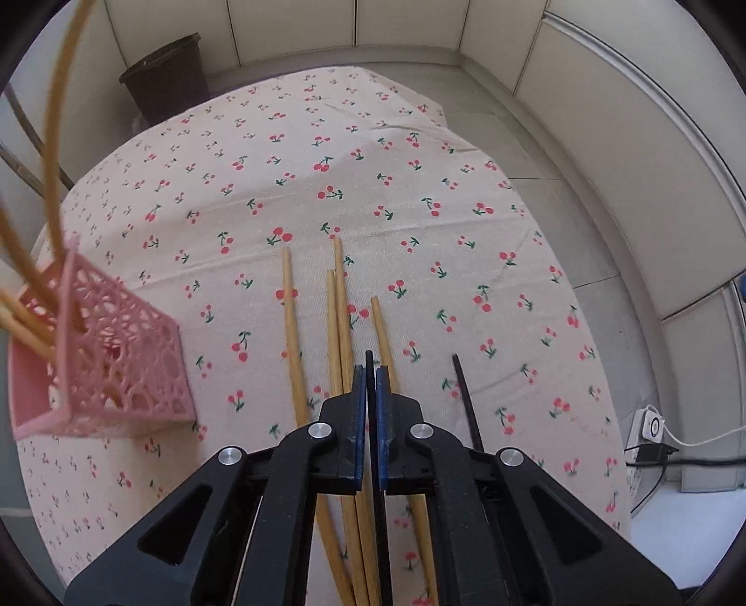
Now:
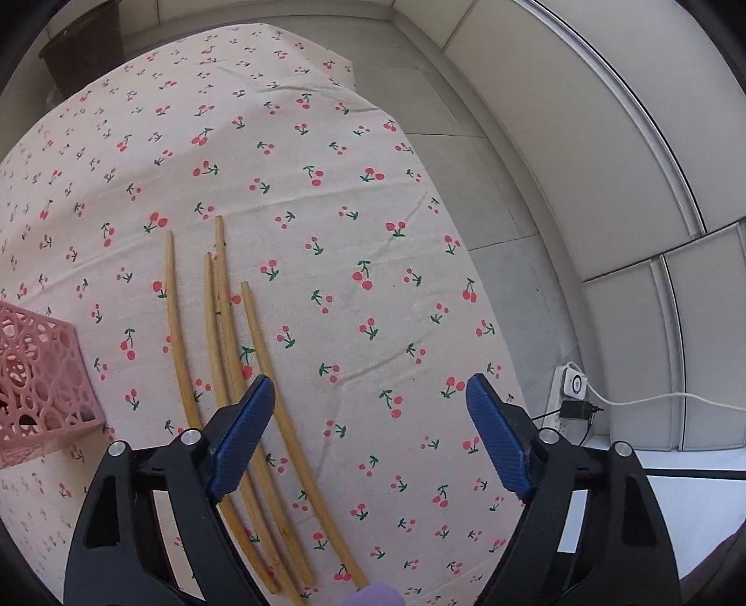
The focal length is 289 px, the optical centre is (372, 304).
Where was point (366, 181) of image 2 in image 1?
[478, 214]
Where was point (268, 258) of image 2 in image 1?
[396, 278]
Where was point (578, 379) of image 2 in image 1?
[656, 421]
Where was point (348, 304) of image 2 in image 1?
[470, 324]
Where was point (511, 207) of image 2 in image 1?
[593, 249]
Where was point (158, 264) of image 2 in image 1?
[281, 274]
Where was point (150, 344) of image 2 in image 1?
[267, 349]
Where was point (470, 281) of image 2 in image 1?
[573, 308]
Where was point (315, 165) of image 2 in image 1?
[432, 198]
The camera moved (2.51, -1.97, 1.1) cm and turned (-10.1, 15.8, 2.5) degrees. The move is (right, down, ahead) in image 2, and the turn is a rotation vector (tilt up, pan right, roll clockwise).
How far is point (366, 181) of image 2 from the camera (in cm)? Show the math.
Same point in image 1: (478, 214)
Lens distortion: too large to triangulate
Estimated depth ~ 18.7 cm
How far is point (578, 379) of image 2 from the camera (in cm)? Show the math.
Same point in image 1: (656, 421)
Lens distortion: too large to triangulate
Estimated depth ~ 50.0 cm
